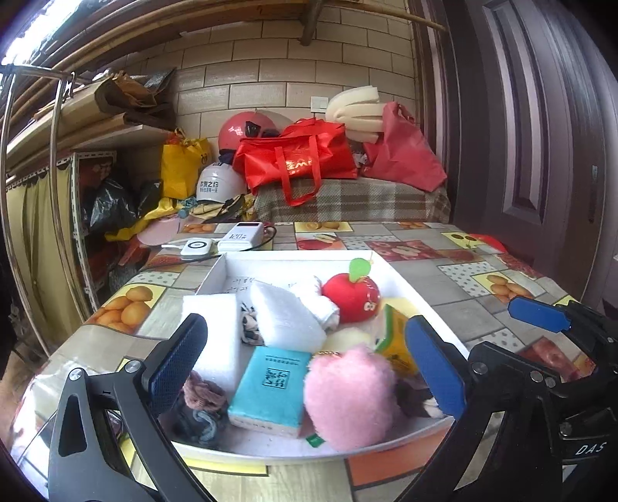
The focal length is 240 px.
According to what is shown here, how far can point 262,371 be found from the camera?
16.5cm

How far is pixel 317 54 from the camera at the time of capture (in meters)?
0.879

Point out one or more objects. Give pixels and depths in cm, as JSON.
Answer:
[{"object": "pink fluffy ball", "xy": [350, 398], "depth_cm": 11.8}, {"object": "white tray", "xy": [388, 275], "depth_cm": 33.4}, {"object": "teal booklet", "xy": [270, 388], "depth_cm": 14.9}]

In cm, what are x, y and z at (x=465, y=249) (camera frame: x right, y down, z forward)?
(41.1, -0.9, 51.5)

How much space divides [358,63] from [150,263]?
1.248 meters

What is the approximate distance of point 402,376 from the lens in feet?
0.516

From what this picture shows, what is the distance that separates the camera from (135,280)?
0.328 meters

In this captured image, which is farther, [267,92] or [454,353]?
[267,92]

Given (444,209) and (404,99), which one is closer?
(444,209)

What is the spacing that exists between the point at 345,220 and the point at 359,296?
1.993ft

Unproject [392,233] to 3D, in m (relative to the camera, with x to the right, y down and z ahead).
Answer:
(0.241, -0.055, 0.632)

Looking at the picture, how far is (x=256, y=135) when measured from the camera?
80.2 cm

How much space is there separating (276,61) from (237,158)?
62.6 centimetres

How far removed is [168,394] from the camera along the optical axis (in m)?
0.064

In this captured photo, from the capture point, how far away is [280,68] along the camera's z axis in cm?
89.7

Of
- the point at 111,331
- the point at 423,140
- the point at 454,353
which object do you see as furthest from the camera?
the point at 423,140

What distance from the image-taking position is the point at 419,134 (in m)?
0.754

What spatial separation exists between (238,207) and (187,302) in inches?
27.47
